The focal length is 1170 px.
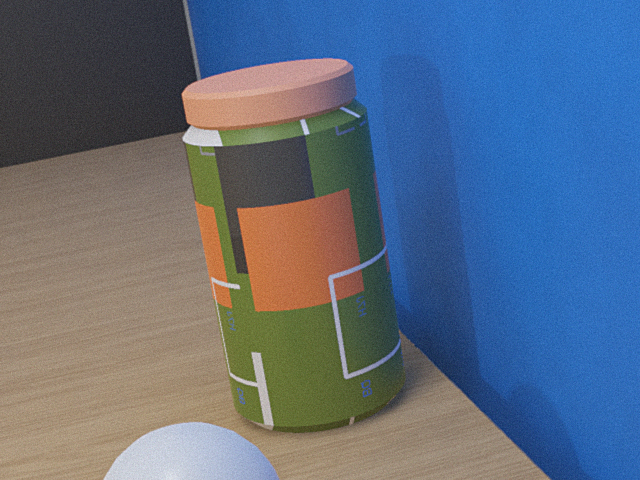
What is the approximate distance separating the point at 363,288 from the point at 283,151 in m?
0.068

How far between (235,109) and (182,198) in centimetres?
49.7

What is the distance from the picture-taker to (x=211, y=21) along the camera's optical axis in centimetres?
109.1

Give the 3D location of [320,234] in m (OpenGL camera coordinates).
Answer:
(0.000, 0.002, -0.464)

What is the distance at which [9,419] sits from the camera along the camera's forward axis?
55.7 centimetres

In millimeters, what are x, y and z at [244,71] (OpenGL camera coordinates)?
(-33, 73, -504)

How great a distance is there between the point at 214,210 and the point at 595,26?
18.0 cm

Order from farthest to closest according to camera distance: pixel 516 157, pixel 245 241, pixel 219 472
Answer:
1. pixel 245 241
2. pixel 516 157
3. pixel 219 472

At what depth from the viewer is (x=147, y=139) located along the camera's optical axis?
1229 millimetres

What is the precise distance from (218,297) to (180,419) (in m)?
0.070

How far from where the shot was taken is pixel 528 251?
0.446 meters

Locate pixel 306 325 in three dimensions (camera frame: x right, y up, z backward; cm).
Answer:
(-0.5, -3.5, -47.2)

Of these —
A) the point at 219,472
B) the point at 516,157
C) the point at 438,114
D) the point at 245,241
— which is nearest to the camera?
the point at 219,472

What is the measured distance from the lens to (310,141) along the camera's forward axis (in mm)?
454

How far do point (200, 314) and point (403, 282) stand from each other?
0.387 ft

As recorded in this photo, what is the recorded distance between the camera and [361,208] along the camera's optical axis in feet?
1.554

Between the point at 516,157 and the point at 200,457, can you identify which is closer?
the point at 200,457

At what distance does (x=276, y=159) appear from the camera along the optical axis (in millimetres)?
453

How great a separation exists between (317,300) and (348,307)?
14 millimetres

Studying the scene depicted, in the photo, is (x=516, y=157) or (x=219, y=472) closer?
(x=219, y=472)

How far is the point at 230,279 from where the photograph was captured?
0.478 m

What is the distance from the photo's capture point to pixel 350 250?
47.1cm
